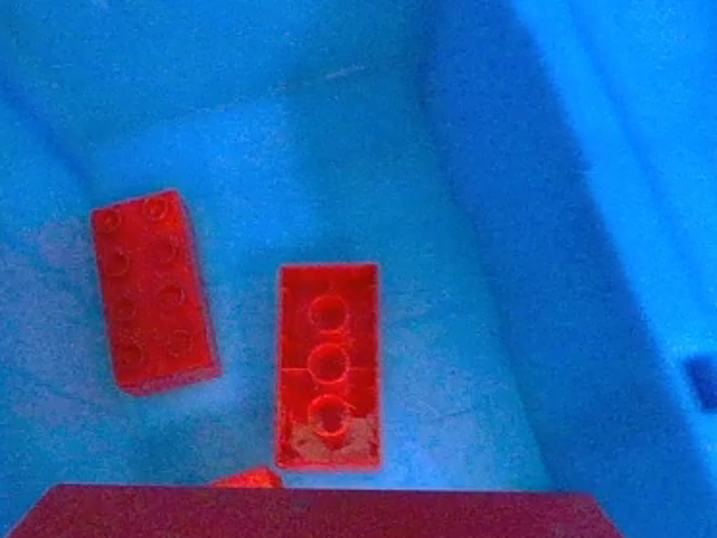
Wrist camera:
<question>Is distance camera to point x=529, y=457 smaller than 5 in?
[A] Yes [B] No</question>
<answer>[B]</answer>
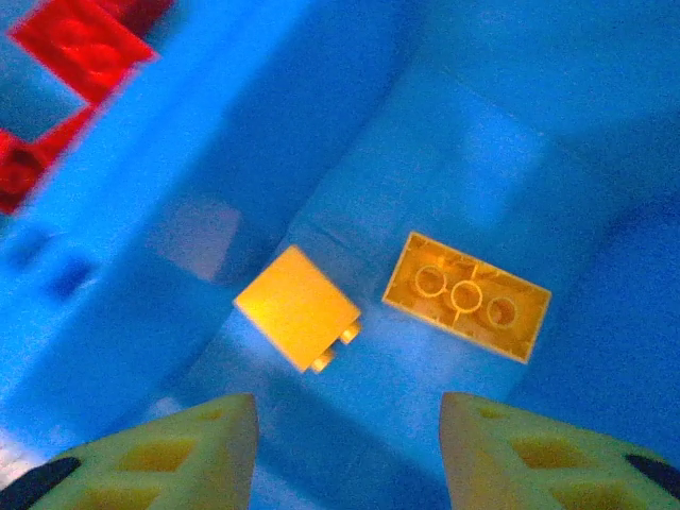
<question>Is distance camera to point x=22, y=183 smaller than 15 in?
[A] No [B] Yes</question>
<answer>[B]</answer>
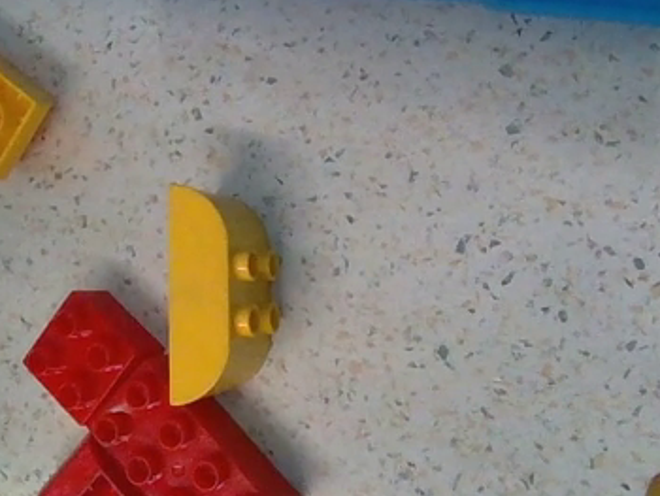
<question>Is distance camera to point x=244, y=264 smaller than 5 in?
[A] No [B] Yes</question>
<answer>[A]</answer>
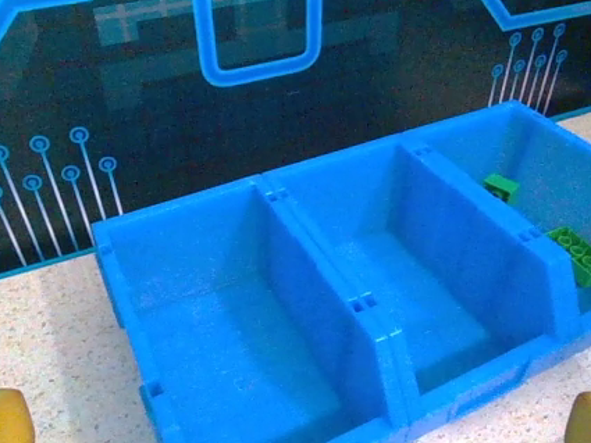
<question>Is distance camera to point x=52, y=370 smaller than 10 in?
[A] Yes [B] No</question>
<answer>[B]</answer>
